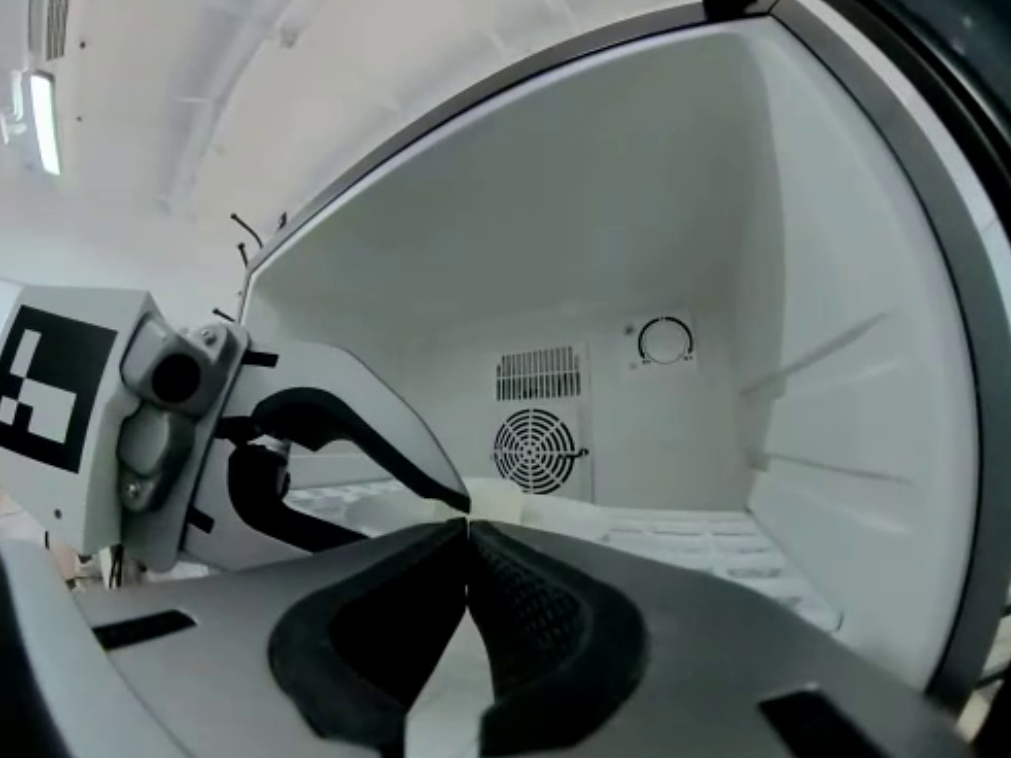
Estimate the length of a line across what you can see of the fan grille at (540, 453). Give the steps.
True size ≈ 8.6 cm
Edges: (501, 427), (569, 472)
Size in the image = sqrt((569 - 501)^2 + (472 - 427)^2) = 82 px
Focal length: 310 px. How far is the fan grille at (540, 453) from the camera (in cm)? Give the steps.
Distance = focal length * true size / size in the image = 310 * 8.6 / 82 = 32.5 cm
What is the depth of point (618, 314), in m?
0.271
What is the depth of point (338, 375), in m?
0.120
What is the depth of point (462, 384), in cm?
37.9
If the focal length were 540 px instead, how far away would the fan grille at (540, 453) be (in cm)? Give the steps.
Distance = focal length * true size / size in the image = 540 * 8.6 / 82 = 56.6 cm
